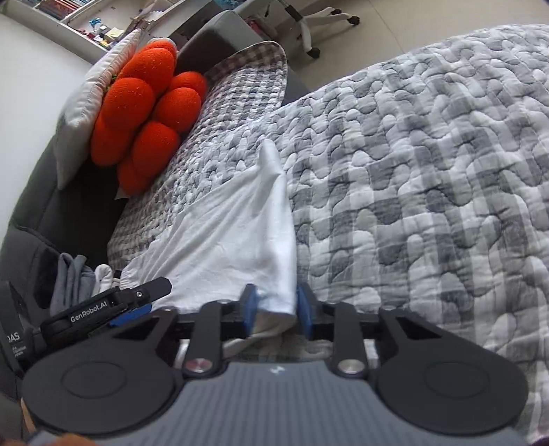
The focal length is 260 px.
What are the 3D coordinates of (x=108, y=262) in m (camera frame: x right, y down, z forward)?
(-0.448, 0.104, 0.594)

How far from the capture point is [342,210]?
16.8 centimetres

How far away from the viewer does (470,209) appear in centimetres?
10.7

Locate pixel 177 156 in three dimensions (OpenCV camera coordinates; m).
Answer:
(-0.208, -0.144, 0.518)

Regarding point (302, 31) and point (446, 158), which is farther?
point (302, 31)

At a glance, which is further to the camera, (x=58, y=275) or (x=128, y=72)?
(x=128, y=72)

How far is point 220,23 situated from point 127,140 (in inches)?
15.31

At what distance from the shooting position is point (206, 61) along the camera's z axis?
23.45 inches

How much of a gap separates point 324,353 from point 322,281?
4.5 centimetres

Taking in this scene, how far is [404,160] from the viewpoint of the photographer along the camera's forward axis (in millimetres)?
149

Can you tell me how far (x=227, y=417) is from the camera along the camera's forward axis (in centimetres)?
3.9

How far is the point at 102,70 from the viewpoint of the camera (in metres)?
0.447

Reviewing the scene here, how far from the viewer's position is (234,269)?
199 mm

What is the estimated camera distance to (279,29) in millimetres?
1609

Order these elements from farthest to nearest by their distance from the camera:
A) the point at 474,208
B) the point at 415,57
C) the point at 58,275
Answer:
1. the point at 58,275
2. the point at 415,57
3. the point at 474,208

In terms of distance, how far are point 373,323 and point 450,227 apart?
2.87 inches

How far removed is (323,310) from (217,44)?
0.696m

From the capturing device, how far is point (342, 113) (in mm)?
206

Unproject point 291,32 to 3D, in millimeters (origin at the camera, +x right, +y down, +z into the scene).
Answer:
(120, -1398, 1520)

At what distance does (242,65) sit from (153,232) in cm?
47.1

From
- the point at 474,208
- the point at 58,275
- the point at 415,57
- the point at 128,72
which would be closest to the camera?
the point at 474,208

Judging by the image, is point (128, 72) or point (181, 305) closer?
point (181, 305)

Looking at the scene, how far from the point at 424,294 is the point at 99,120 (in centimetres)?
65.1
